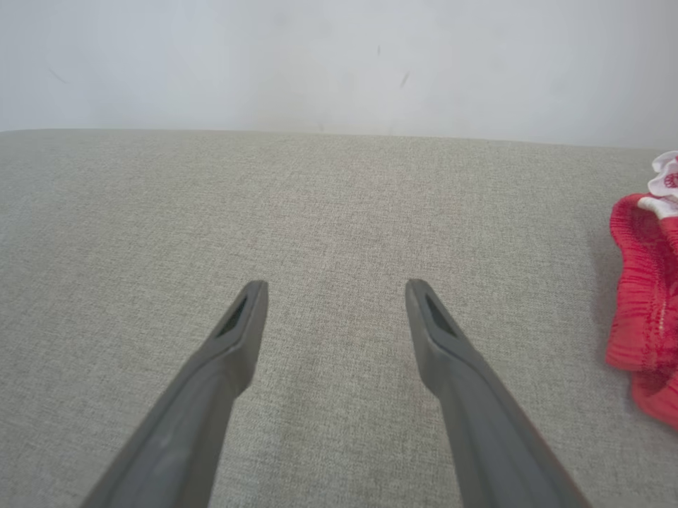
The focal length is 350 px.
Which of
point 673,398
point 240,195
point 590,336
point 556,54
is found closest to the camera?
point 673,398

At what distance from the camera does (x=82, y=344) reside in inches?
6.94

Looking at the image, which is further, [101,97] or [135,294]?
[101,97]

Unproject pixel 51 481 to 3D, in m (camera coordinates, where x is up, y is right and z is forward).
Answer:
(-0.093, -0.117, 0.137)

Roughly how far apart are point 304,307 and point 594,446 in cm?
13.4

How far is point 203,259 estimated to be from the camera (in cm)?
20.8

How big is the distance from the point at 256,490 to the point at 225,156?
0.255 meters

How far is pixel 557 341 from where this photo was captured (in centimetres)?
15.5

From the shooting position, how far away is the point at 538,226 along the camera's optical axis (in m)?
0.206

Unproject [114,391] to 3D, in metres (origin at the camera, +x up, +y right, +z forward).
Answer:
(-0.063, -0.103, 0.158)

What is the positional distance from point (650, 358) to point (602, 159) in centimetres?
20.4

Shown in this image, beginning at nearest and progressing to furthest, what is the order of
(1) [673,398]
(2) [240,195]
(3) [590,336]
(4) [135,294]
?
(1) [673,398]
(3) [590,336]
(4) [135,294]
(2) [240,195]

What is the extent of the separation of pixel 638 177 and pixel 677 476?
21.1 centimetres

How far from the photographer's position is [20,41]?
506 mm

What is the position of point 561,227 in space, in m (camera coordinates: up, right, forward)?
(0.016, 0.135, 0.205)

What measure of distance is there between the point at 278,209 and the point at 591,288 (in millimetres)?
189

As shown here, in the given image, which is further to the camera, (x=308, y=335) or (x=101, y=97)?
(x=101, y=97)

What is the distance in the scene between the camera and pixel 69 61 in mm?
510

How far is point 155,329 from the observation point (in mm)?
178

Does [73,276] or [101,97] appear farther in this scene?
[101,97]

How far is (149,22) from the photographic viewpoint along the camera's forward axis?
17.36 inches

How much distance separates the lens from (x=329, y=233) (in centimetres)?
21.5

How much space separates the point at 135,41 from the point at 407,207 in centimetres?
47.7
